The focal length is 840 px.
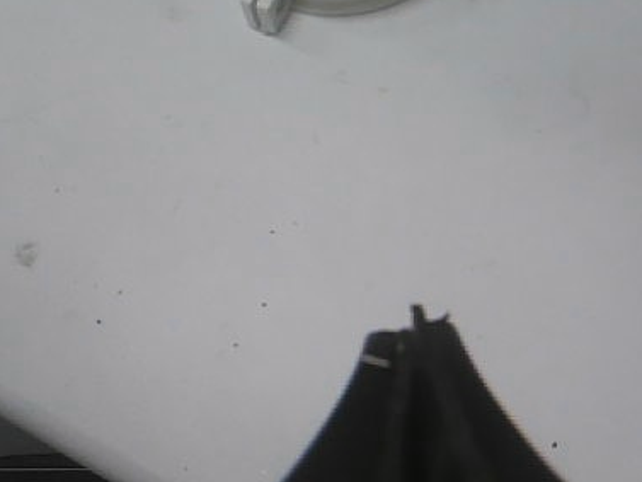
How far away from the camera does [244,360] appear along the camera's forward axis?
32.2 cm

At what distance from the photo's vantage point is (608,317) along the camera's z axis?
1.026ft

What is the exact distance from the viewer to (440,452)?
0.09 metres

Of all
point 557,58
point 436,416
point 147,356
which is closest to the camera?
point 436,416

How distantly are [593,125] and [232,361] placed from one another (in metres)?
0.17

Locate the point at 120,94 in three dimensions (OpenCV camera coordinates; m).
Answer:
(-0.085, -0.062, 0.362)

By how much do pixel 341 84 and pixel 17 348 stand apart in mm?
162

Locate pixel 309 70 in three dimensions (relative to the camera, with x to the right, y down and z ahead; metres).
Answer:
(-0.005, -0.073, 0.357)

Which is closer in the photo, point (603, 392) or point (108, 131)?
point (603, 392)

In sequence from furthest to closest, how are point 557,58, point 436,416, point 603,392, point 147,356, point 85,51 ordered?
point 85,51 > point 557,58 > point 147,356 > point 603,392 > point 436,416

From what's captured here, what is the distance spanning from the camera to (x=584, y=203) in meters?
0.33

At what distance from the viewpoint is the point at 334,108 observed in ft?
1.15

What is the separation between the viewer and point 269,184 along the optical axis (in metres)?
0.34

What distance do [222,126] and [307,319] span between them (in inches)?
3.54

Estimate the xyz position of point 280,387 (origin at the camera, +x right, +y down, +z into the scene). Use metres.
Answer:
(-0.015, 0.053, 0.318)

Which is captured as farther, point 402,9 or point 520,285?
point 402,9

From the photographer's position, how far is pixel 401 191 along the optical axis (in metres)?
0.34

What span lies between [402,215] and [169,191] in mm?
95

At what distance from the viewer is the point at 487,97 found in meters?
0.34

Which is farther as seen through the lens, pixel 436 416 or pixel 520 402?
pixel 520 402

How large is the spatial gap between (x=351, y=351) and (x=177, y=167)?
10.4 cm

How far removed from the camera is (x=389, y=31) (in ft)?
1.18

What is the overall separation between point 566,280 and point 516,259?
20 mm
